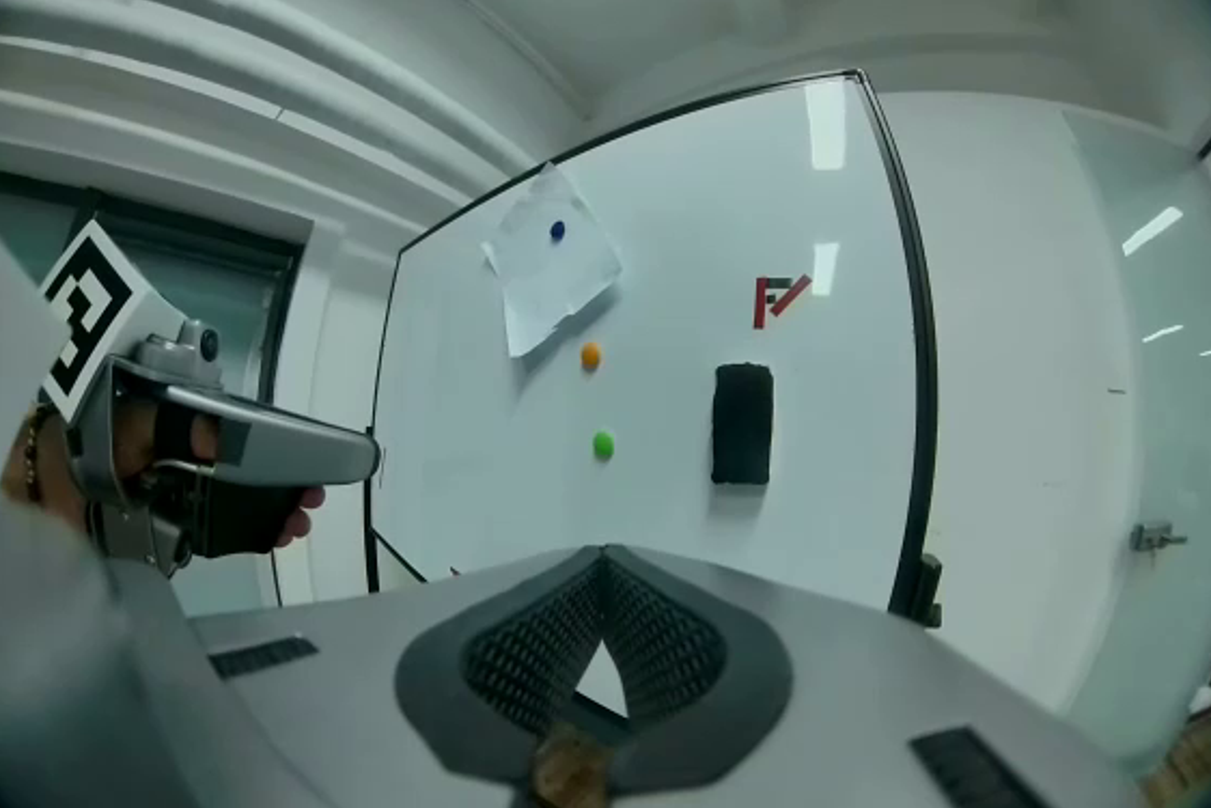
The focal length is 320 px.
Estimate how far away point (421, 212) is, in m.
1.134
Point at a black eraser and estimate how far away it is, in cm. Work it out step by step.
Pixel: (742, 401)
Opposite edges: (714, 424), (772, 424)
Size in pixels = 772 - 714 = 58 px
Actual size ~ 5.4 cm
Distance = focal length * actual size / size in pixels = 320 * 5.4 / 58 = 29.8 cm
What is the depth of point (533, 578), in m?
0.086
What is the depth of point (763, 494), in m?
0.295
